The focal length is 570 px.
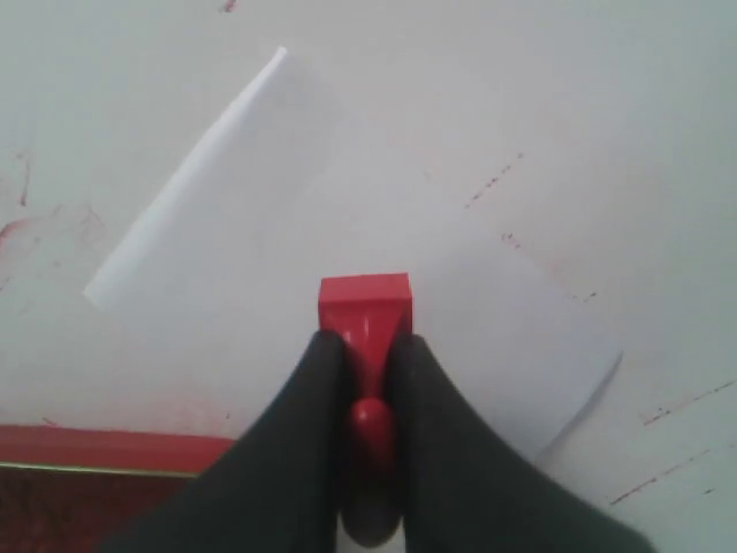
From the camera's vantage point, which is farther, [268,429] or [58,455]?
[58,455]

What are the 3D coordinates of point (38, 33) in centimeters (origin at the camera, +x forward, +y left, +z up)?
(16.0, 9.2, 6.0)

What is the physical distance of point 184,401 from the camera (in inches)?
6.85

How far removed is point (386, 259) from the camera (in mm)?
175

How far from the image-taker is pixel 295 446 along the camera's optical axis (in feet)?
0.264

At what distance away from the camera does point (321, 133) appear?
0.170 metres

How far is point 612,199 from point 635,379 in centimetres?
6.0

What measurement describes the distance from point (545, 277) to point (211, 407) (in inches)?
4.40

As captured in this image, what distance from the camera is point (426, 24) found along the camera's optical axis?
169 mm

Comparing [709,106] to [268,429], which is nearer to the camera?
[268,429]

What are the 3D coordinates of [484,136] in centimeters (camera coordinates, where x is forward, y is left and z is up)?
(17.4, -3.6, 3.5)

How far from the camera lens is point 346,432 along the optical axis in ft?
0.281

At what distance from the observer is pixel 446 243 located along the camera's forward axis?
177 mm

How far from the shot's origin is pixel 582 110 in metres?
0.177

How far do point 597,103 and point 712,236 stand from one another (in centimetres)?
5.9

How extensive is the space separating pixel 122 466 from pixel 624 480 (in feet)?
0.524

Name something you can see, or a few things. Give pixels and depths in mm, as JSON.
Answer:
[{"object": "red stamp", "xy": [365, 307], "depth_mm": 114}, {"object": "white paper", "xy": [266, 230], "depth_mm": 171}, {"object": "red-filled ink tin", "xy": [93, 485], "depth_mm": 170}]
